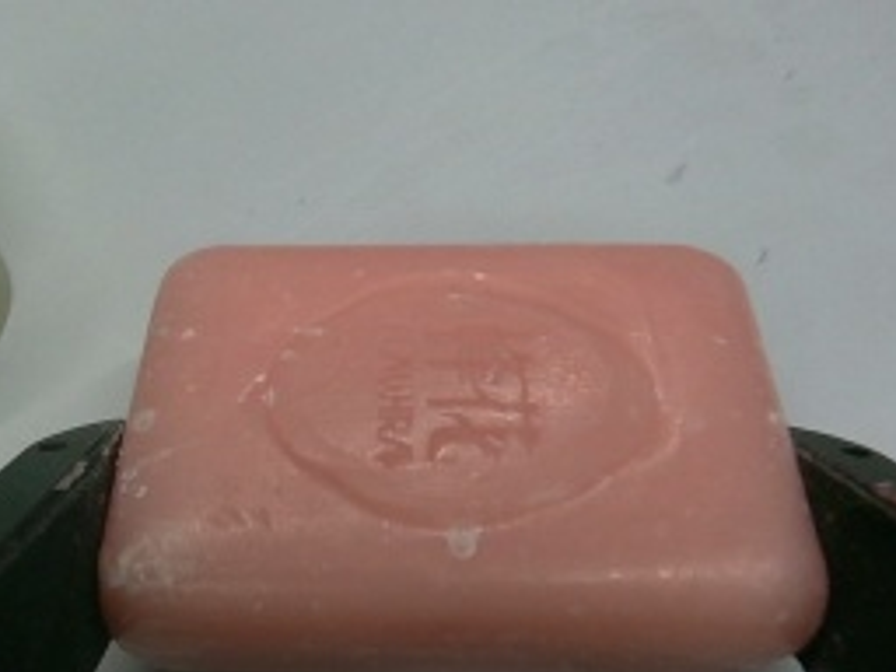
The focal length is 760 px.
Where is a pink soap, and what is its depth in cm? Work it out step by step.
Position in the image: (460, 481)
Endpoints: (120, 460), (792, 460)
Apparent size = 792 − 120 = 672 px
Actual size ≈ 7.1 cm
Depth = focal length × actual size / apparent size = 760 × 7.1 / 672 = 8.0 cm
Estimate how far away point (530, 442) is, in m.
0.078
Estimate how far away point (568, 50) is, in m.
0.155
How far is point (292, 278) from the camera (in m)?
0.092
